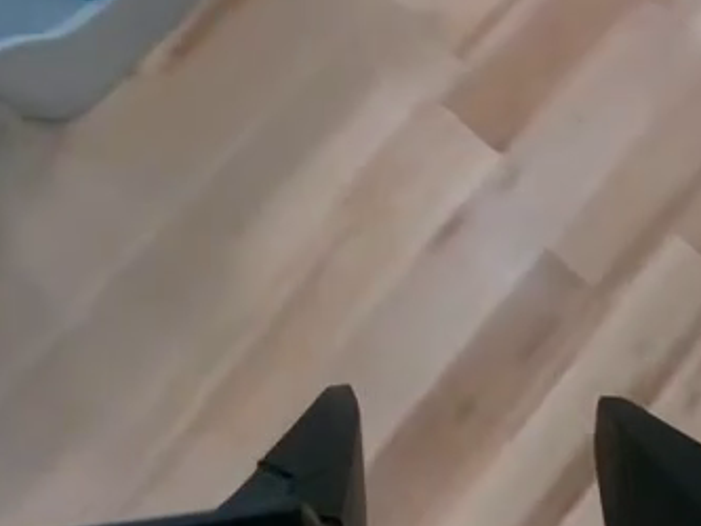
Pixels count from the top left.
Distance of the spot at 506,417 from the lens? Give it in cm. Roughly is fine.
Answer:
30 centimeters
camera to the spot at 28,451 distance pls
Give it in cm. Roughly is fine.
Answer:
30 centimeters
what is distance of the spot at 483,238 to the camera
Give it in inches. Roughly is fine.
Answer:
12 inches
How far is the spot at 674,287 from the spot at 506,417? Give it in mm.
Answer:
104 millimeters
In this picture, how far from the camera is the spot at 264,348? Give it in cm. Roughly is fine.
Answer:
30 centimeters
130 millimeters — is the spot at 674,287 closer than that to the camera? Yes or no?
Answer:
No
